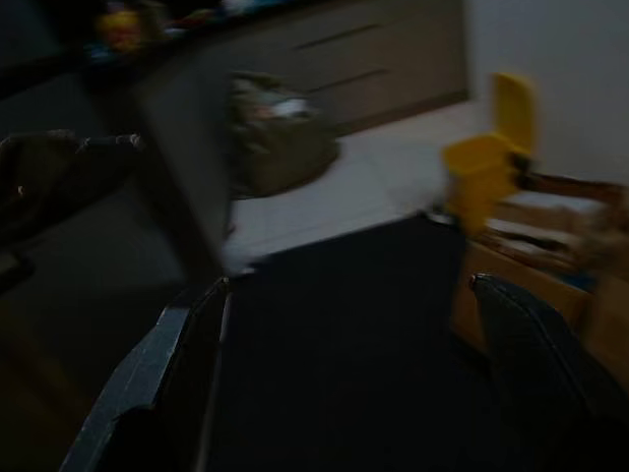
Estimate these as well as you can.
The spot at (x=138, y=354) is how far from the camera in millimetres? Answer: 78
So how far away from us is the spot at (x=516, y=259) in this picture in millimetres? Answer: 798
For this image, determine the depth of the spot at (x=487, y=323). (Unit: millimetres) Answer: 105
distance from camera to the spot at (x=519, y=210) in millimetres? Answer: 813
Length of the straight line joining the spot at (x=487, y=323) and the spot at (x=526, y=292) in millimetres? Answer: 15
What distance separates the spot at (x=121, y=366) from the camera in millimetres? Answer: 76
